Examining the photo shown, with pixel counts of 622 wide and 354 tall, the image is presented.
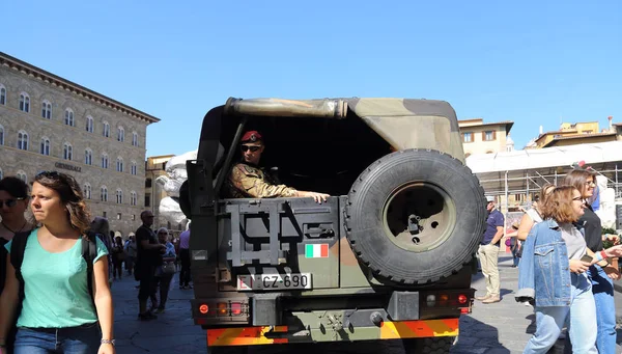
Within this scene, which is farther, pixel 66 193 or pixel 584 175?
pixel 584 175

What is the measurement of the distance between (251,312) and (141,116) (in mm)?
69382

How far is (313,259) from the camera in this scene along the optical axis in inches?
166

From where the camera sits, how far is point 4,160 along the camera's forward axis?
48.8 meters

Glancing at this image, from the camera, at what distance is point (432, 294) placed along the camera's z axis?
4.17m

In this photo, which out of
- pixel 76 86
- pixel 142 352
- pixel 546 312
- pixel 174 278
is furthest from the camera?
pixel 76 86

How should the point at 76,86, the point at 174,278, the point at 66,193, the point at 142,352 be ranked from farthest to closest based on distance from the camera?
1. the point at 76,86
2. the point at 174,278
3. the point at 142,352
4. the point at 66,193

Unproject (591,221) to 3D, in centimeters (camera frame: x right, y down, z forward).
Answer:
(231, 37, 454)

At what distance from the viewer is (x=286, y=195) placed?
14.5 feet

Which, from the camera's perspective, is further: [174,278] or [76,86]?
[76,86]

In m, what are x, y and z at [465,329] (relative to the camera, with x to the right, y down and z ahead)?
(1.92, 1.89, 6.84)

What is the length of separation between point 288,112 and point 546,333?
2.46 meters

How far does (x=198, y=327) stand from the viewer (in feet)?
24.8

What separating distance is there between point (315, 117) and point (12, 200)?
221cm

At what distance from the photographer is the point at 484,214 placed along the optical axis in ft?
12.8

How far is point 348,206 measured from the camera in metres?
3.93

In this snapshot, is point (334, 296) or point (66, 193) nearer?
point (66, 193)

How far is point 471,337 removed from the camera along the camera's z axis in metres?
6.32

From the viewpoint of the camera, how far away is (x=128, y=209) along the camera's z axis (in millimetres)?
66188

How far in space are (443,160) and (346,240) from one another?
948mm

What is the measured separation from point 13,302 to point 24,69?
55.4 m

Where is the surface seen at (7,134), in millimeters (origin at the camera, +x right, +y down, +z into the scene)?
(-27152, -3806, 49312)

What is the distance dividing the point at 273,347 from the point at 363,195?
2.91m
